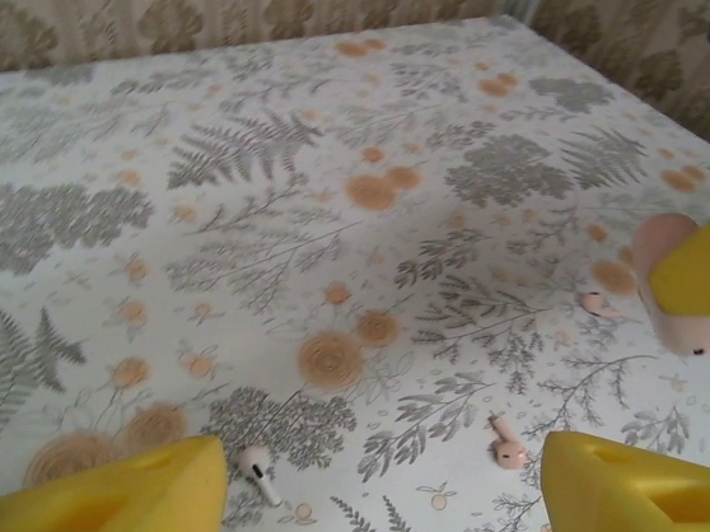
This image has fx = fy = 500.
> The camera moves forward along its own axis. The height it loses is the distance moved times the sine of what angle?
47°
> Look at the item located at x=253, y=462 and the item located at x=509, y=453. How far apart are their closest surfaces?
12.4 cm
